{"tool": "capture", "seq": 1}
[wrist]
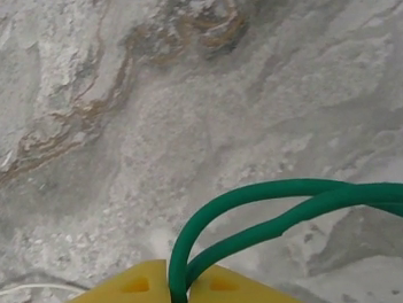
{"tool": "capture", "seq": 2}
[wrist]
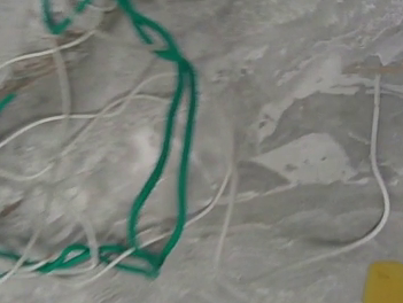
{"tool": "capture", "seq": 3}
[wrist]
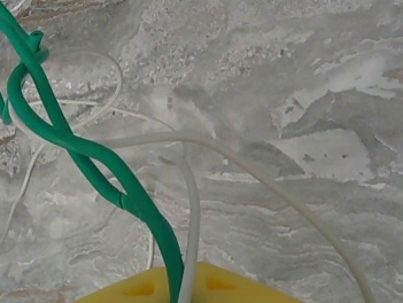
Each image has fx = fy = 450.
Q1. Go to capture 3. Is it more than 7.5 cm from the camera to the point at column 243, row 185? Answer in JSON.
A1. {"result": true}

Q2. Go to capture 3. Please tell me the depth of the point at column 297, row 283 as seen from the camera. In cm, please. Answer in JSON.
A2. {"result_cm": 17.7}

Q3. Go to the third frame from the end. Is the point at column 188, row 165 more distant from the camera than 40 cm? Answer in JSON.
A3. {"result": false}

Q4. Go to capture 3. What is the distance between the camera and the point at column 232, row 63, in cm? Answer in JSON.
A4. {"result_cm": 18.3}

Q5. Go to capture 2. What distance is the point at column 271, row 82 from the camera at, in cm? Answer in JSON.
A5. {"result_cm": 17.8}

